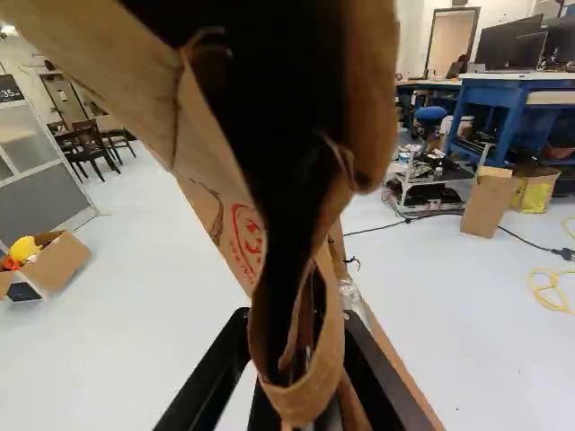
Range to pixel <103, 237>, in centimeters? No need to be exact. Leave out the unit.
205
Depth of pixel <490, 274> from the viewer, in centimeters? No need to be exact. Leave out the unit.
124
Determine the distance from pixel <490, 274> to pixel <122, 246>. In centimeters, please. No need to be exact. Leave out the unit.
276
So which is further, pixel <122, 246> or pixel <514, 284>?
pixel <122, 246>
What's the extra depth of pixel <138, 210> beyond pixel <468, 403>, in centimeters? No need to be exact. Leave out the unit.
169
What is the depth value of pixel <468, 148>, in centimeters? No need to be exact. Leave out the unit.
190
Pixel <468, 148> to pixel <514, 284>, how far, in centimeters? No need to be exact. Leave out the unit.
129
